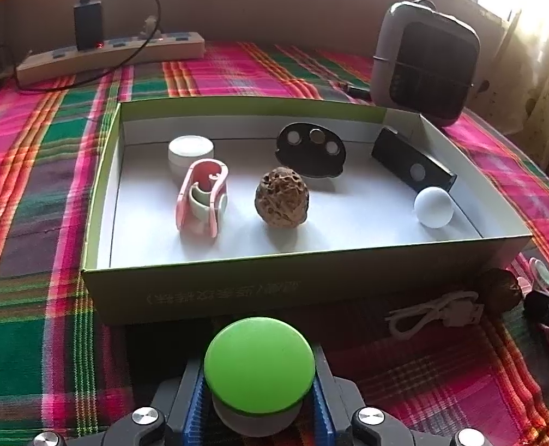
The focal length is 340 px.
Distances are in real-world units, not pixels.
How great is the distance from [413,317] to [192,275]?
0.345 feet

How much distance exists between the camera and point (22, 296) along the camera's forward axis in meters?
0.124

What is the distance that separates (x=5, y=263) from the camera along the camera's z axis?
0.135 metres

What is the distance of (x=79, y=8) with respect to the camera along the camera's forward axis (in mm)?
312

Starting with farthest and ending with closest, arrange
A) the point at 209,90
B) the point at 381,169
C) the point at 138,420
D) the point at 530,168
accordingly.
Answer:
the point at 530,168
the point at 209,90
the point at 381,169
the point at 138,420

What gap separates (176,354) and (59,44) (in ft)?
1.914

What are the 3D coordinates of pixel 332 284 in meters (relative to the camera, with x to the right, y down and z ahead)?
(0.025, 0.026, 0.138)

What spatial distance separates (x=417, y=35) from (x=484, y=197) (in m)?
0.191

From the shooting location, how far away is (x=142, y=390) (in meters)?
0.107

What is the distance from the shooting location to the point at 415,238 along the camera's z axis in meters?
0.194

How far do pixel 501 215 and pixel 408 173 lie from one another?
76 millimetres

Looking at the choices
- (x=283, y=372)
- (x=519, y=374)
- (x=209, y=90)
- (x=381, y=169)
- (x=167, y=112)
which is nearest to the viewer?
(x=283, y=372)

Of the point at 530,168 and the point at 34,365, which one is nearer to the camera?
the point at 34,365

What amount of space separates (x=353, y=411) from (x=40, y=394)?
11.6cm

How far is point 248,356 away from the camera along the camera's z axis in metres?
0.096

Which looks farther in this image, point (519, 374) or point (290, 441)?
point (519, 374)

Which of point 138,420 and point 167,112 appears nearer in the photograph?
point 138,420

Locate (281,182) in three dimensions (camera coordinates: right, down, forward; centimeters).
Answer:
(0.3, -2.0, 16.4)

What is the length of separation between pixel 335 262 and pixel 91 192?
150mm

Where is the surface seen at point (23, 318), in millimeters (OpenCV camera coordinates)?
(-113, 39, 116)

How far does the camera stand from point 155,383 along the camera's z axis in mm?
110

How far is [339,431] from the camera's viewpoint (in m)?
0.068

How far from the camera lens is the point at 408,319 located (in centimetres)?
14.7
